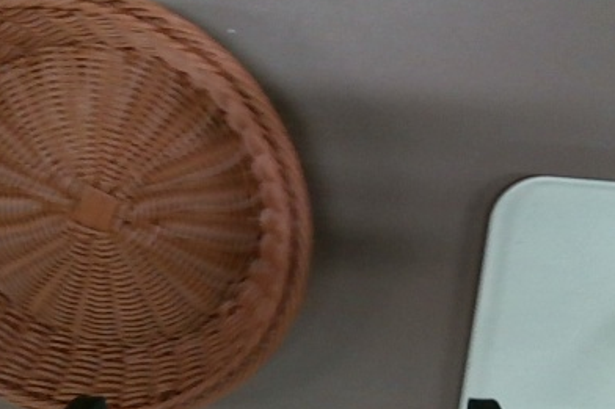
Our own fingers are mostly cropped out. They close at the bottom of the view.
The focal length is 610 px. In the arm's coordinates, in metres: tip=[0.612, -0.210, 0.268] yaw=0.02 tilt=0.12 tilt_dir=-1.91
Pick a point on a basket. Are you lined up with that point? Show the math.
Basket: at (82, 195)
Going straight down, the gripper lands at: (333, 178)
Gap right in the image ~ -0.171 m
Gap up in the image ~ -0.008 m
Image right, in the arm's axes = (cos(yaw), sin(yaw)) = (cos(0.02), sin(0.02)) = (1.000, 0.020)
Image up, in the arm's axes = (-sin(yaw), cos(yaw)) = (-0.020, 1.000)
Move = gap right * image right + gap up * image up = -0.171 * (1.000, 0.020) + (-0.008) * (-0.020, 1.000) = (-0.171, -0.011) m
Target = tip + move = (0.612, -0.210) + (-0.171, -0.011) = (0.441, -0.221) m
Distance to move = sqrt((-0.171)**2 + (-0.011)**2) = 0.171 m
Lined up (within 0.02 m)? 0.171 >= 0.02, so no
